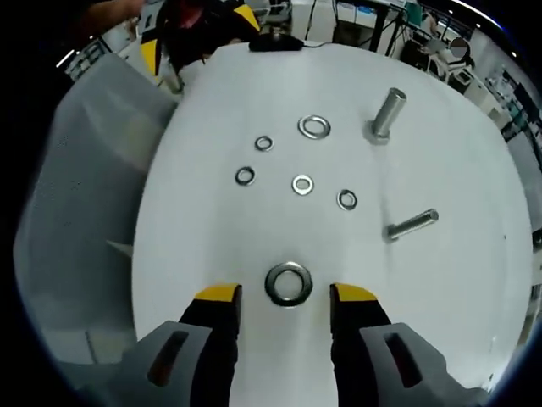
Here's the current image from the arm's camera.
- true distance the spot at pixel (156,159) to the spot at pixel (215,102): 10.8 centimeters
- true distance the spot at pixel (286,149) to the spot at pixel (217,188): 7.6 centimeters
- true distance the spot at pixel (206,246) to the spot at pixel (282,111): 16.5 centimeters
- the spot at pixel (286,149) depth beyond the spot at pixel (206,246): 2.9 centimeters
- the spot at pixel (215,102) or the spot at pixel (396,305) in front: the spot at pixel (396,305)
